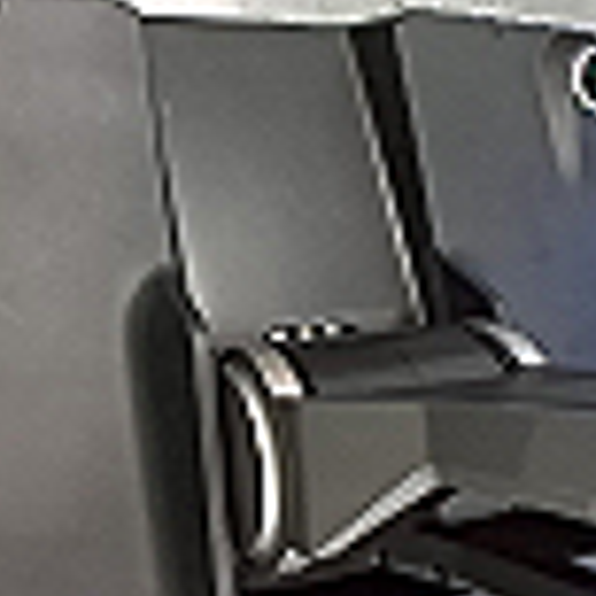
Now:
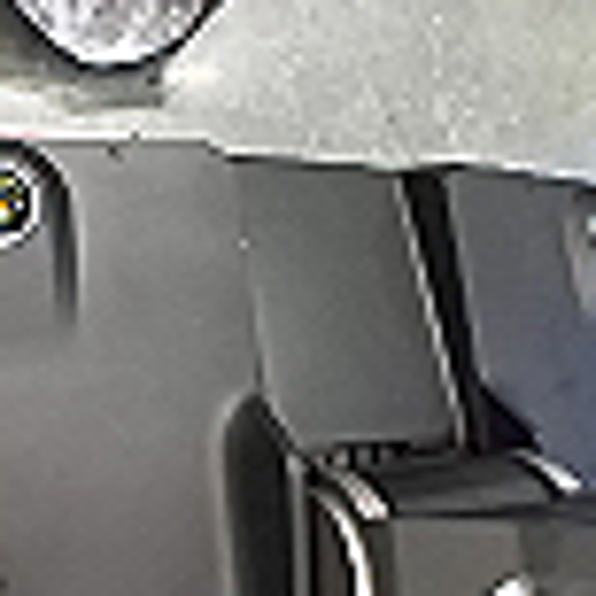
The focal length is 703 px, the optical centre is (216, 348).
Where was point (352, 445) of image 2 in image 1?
[291, 325]
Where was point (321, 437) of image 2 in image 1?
[252, 317]
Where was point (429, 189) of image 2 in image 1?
[382, 44]
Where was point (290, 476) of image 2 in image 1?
[196, 354]
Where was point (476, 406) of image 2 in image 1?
[432, 277]
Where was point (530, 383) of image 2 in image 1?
[498, 253]
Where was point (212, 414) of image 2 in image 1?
[115, 290]
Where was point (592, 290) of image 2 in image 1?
[571, 147]
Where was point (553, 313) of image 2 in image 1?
[525, 175]
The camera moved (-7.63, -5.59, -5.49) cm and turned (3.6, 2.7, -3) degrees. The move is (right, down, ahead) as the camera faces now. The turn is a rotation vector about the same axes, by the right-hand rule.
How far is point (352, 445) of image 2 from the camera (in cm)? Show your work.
In image 1: (291, 325)
Lens distortion: small
Corrected for the turn = (291, 325) rotated by (-3.6, -2.7, 3) degrees = (258, 372)
Parallax in x = 258 - 352 = -94 px
Pixels from centre = 258 - 216 = 42 px
Depth = (focal length × move right - pixels from centre × move ahead) / parallax = (703 × (-7.63) - 42 × (-5.49)) / (-94) = (-5363.89 - (-230.58)) / (-94) = -5133.31 / (-94) = 54.6 cm
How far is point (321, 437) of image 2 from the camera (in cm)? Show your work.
In image 1: (252, 317)
Lens distortion: small
Corrected for the turn = (252, 317) rotated by (-3.6, -2.7, 3) degrees = (219, 362)
Parallax in x = 219 - 321 = -102 px
Pixels from centre = 219 - 216 = 3 px
Depth = (focal length × move right - pixels from centre × move ahead) / parallax = (703 × (-7.63) - 3 × (-5.49)) / (-102) = (-5363.89 - (-16.47)) / (-102) = -5347.42 / (-102) = 52.4 cm
